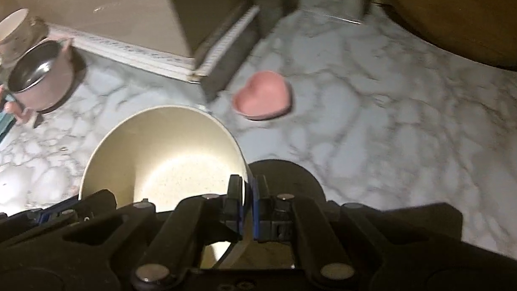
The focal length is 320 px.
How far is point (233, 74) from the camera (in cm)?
45.0
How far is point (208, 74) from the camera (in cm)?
39.2
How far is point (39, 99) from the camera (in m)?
0.438
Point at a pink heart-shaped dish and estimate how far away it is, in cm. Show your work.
Pixel: (264, 95)
Edge pixels: (232, 99), (292, 92)
Apparent size = sqrt((292 - 232)**2 + (99 - 92)**2) = 60 px
Actual size ~ 7.6 cm
Depth = focal length * actual size / apparent size = 320 * 7.6 / 60 = 40.5 cm
